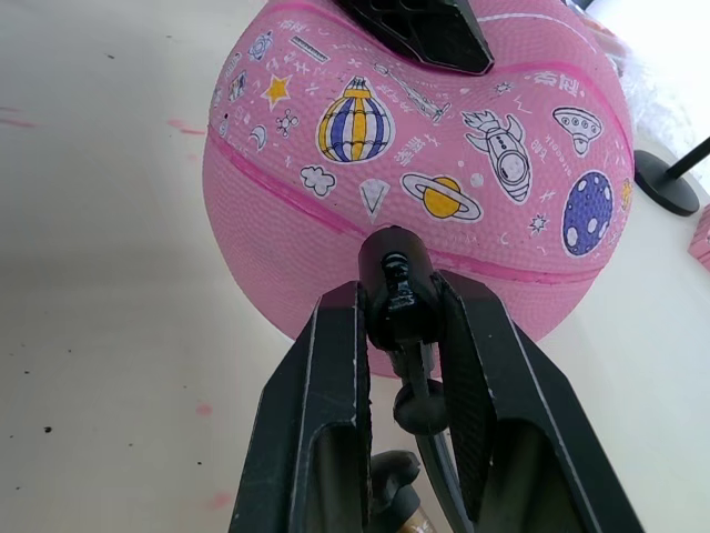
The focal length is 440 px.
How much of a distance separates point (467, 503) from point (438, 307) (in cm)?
3.6

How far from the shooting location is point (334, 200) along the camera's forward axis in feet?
0.40

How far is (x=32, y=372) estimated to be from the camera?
0.18 meters

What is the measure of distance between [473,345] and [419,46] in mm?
106

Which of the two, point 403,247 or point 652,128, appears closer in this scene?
point 403,247

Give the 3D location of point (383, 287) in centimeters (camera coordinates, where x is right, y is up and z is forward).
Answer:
(0.5, -0.5, 9.2)

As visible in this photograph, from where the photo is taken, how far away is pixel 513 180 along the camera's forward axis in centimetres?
12.0

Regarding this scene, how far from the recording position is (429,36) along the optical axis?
0.440 feet

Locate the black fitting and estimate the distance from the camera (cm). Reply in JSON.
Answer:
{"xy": [392, 278], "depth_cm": 9.3}

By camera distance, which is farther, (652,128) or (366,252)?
(652,128)

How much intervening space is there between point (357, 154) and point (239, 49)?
0.214 ft

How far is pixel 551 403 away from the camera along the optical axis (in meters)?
0.06

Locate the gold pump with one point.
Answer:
(407, 518)

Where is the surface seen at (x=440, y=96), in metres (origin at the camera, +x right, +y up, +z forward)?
(0.024, 0.050, 0.130)

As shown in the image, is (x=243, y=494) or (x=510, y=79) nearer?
(x=243, y=494)

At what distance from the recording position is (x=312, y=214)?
0.12m

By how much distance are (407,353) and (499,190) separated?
0.178 feet

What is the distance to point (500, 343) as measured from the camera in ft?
0.23

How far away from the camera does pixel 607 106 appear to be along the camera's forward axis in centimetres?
13.8
